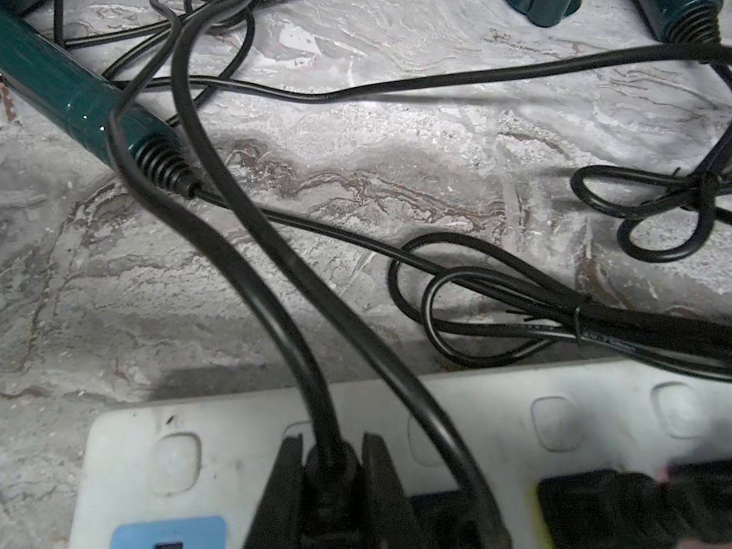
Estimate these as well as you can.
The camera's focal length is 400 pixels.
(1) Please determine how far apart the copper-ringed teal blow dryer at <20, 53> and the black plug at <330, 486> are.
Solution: I'd say 24.7 centimeters.
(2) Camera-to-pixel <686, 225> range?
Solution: The camera is 21.2 centimeters from pixel <686, 225>.
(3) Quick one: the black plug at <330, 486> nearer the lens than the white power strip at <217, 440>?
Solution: Yes
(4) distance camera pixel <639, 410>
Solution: Close to 14.6 centimeters.
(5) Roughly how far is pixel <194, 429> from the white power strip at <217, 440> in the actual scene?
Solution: My estimate is 0.9 centimeters.
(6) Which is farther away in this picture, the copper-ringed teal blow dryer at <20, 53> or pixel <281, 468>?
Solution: The copper-ringed teal blow dryer at <20, 53>, I'd say.
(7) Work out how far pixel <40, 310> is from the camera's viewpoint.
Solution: That's 17.0 centimeters.
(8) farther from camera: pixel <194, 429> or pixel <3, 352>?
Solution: Pixel <3, 352>, by depth.
